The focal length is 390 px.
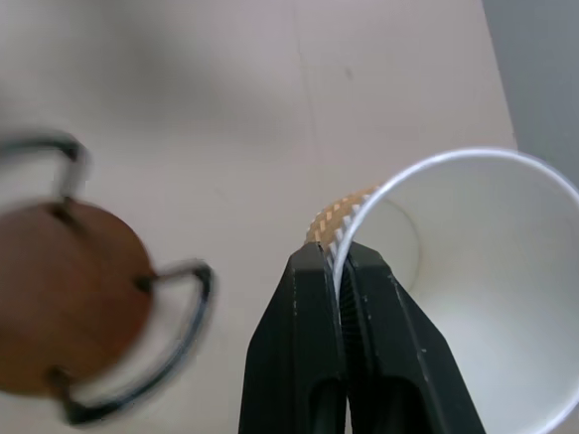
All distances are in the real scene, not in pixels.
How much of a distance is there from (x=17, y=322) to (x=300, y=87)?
0.286 m

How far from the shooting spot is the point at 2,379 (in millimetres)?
198

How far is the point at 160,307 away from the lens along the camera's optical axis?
0.833 feet

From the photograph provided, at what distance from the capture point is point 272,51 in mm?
357

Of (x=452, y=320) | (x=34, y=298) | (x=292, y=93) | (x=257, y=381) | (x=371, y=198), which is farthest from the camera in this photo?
(x=292, y=93)

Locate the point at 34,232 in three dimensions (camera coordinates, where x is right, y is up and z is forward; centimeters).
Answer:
(-14.4, -0.9, 21.8)

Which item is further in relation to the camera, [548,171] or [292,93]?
[292,93]

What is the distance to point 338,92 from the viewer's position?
396 mm

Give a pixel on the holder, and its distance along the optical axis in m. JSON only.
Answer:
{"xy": [58, 291], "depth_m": 0.219}

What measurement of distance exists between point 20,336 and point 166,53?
0.696 feet

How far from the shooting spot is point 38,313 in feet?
0.693

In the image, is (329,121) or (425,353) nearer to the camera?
(425,353)

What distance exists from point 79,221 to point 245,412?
0.700 ft

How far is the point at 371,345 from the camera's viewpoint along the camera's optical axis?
6.2 centimetres

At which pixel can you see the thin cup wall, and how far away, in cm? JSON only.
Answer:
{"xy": [491, 291], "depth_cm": 11.5}

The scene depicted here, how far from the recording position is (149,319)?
247 millimetres

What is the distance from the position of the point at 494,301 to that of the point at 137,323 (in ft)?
0.665

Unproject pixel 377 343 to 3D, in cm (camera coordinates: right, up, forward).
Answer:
(1.4, -2.0, 6.2)

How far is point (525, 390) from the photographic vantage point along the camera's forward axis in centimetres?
8.9
